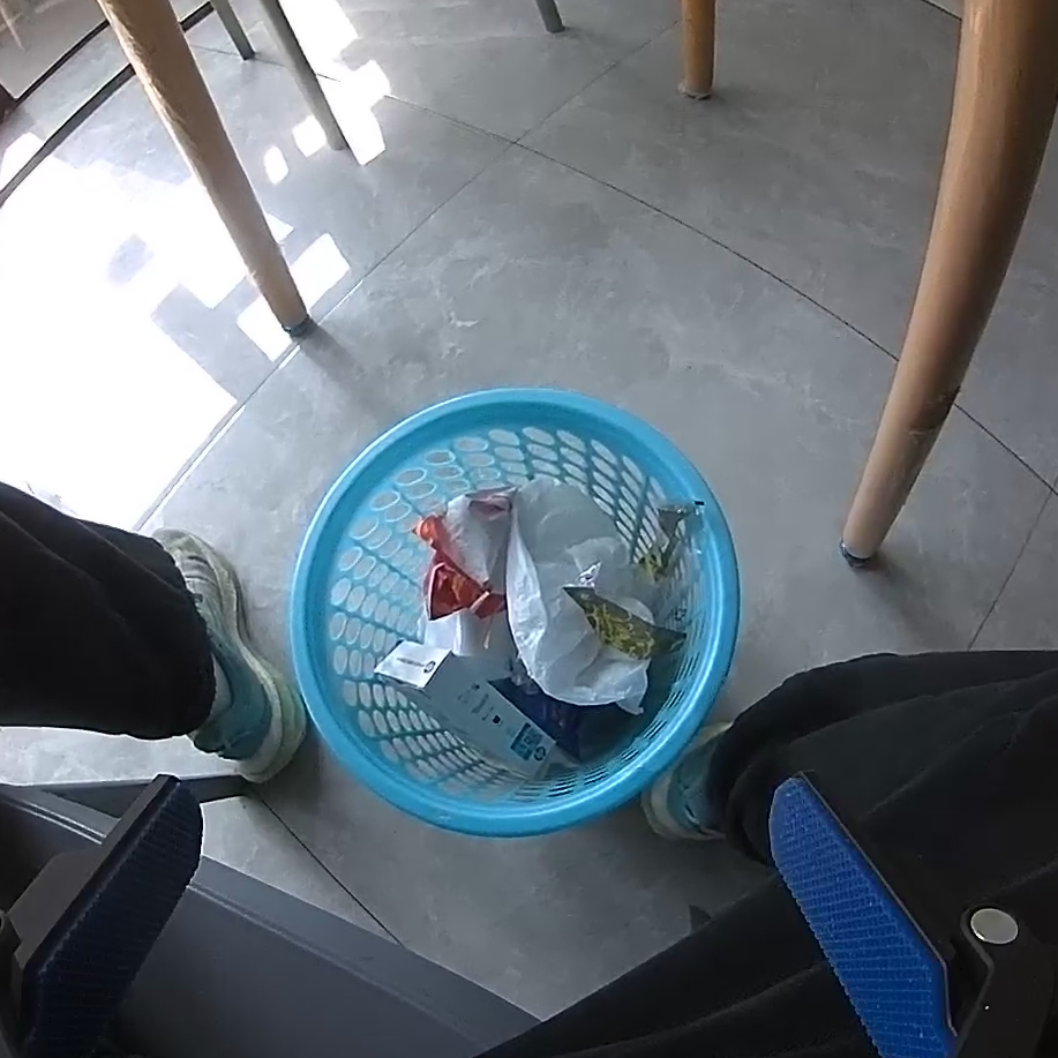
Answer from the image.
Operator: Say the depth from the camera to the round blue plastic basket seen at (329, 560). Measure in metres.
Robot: around 0.456 m
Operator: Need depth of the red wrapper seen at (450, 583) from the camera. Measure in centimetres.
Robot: around 49.9 cm
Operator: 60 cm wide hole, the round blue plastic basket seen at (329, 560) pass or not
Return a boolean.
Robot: true
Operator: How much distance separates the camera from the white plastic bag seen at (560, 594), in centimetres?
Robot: around 46.5 cm
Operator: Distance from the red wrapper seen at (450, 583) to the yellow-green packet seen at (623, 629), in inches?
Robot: around 4.9 in
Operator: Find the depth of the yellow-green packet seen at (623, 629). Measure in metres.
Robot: around 0.464 m
